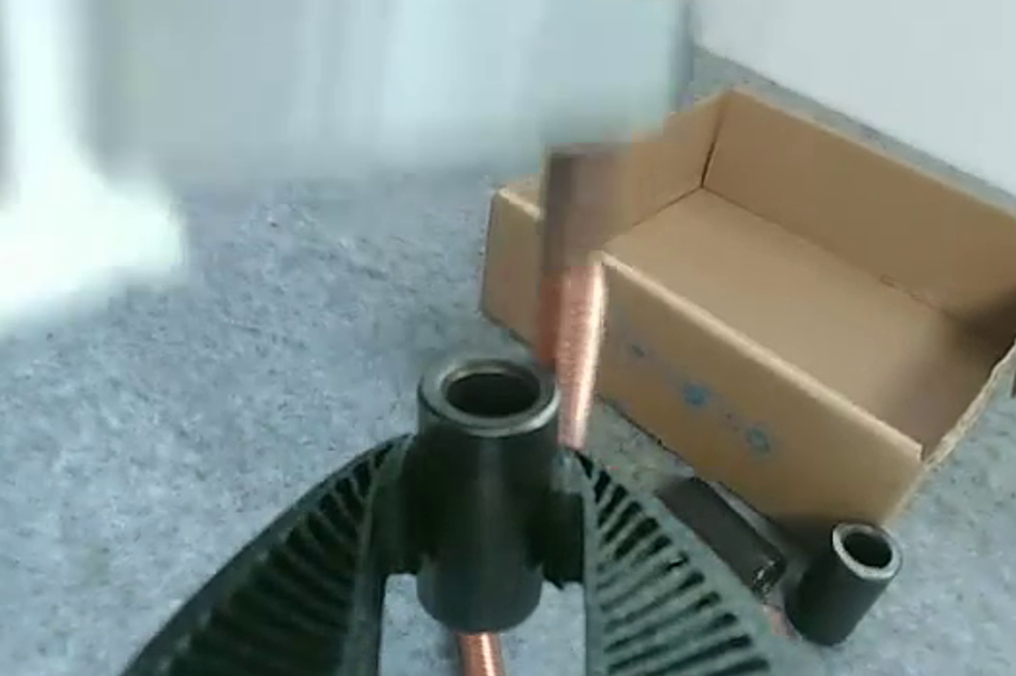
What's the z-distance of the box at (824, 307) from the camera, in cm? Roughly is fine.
~34 cm

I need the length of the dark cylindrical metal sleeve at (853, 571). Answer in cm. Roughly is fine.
~4 cm

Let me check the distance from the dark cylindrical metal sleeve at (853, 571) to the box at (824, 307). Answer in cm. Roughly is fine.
~15 cm

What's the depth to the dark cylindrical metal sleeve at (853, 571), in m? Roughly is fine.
~0.21 m

